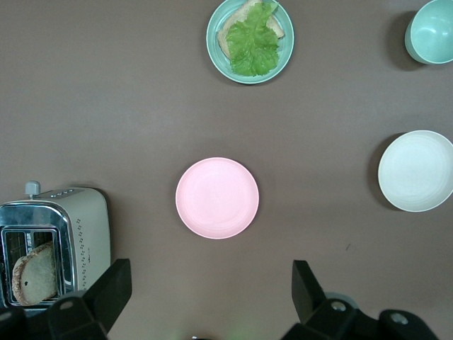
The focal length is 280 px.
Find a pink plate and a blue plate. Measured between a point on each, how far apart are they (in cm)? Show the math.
Pink plate: pixel (217, 197), depth ~ 68.1 cm
Blue plate: pixel (211, 35), depth ~ 62.4 cm
Difference across the image ~ 37.6 cm
Depth difference = 68.1 - 62.4 = 5.7 cm
Straight-line distance = sqrt(difference across the image**2 + depth difference**2) = sqrt(37.6**2 + 5.7**2) = 38.0 cm
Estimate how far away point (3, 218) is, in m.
0.50
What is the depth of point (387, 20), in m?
0.64
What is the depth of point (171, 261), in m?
0.70
